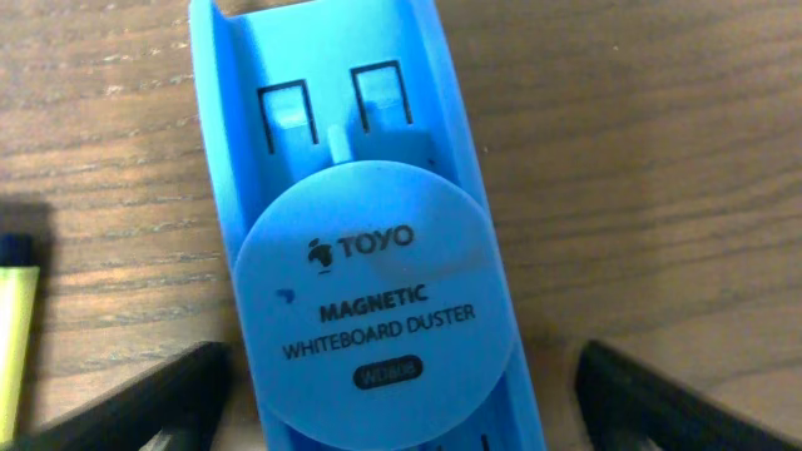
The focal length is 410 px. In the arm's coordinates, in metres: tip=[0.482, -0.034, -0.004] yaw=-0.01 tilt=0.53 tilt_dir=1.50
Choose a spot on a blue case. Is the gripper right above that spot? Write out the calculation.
Blue case: pixel (389, 362)
Going straight down, the gripper lands at: (396, 373)
Error right in the image ~ -0.002 m
Error up in the image ~ 0.007 m
Image right, in the arm's axes = (cos(yaw), sin(yaw)) = (cos(-0.01), sin(-0.01)) = (1.000, -0.010)
Image up, in the arm's axes = (-sin(yaw), cos(yaw)) = (0.010, 1.000)
Move = error right * image right + error up * image up = -0.002 * (1.000, -0.010) + 0.007 * (0.010, 1.000) = (-0.002, 0.007) m
Target = tip + move = (0.482, -0.034) + (-0.002, 0.007) = (0.480, -0.027) m
Length of the move = sqrt((-0.002)**2 + 0.007**2) = 0.007 m
Lined up (within 0.02 m)? 0.007 < 0.02, so yes
